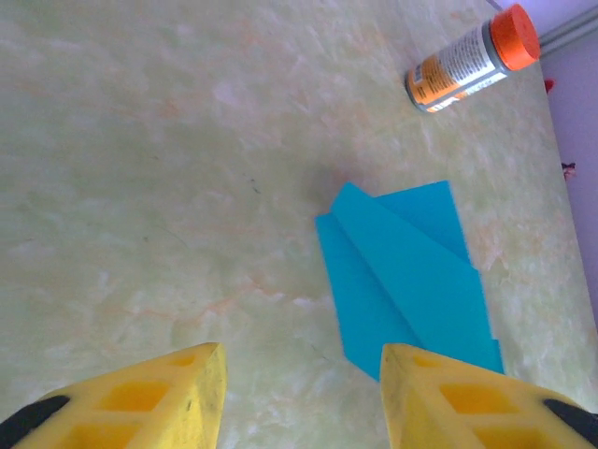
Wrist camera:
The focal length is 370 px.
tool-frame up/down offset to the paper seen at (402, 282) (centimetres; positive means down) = 6.9
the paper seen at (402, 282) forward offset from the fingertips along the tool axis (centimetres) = 11.3
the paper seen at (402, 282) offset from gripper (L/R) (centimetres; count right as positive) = 6.0
